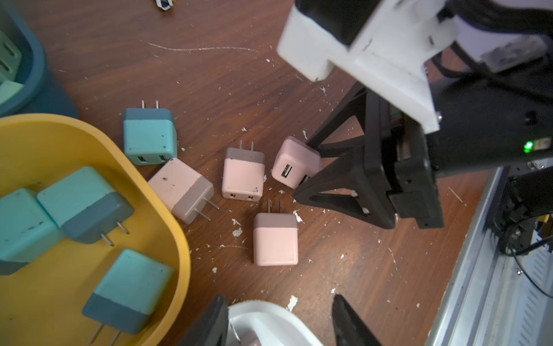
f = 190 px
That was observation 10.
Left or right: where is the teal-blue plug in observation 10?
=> left
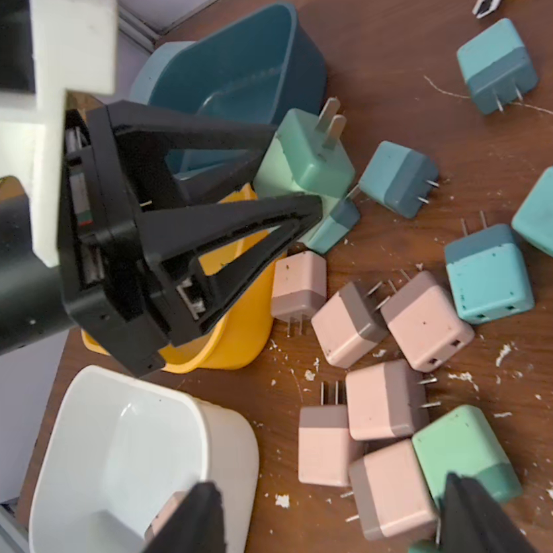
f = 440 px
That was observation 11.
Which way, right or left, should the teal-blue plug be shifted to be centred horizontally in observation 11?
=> left
